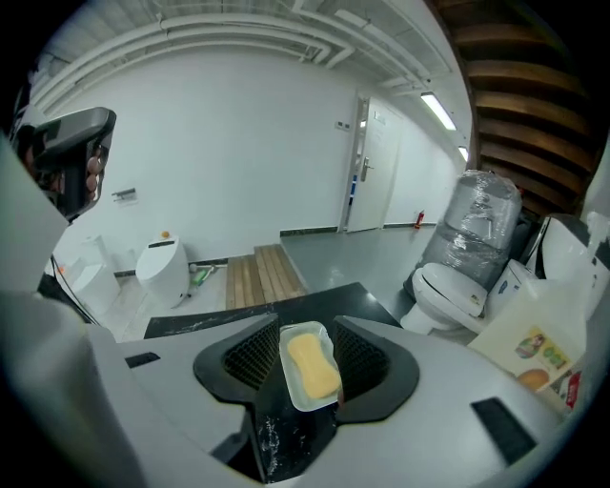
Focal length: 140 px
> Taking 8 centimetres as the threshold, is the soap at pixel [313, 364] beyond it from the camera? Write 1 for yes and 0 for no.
1
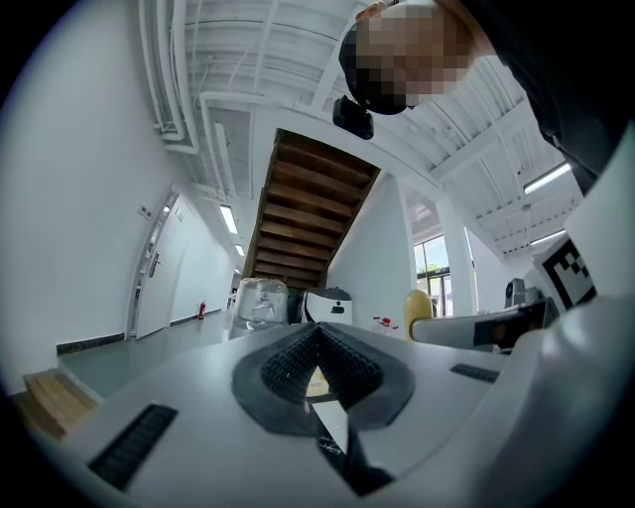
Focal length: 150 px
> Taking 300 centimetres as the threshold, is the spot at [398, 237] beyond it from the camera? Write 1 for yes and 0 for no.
0
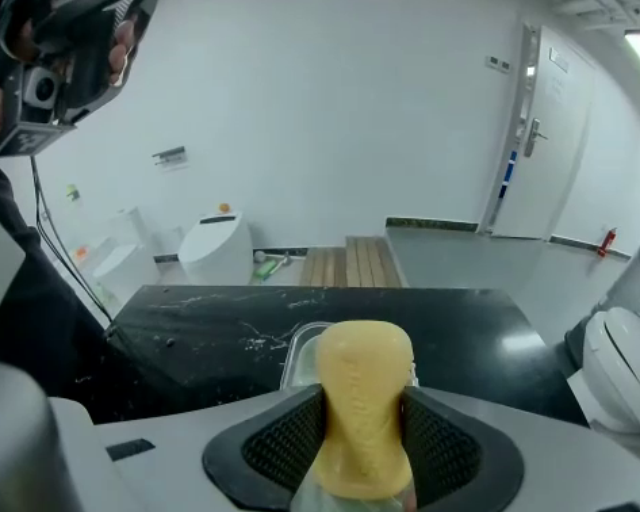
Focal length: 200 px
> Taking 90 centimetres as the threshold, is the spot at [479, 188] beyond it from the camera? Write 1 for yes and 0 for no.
1
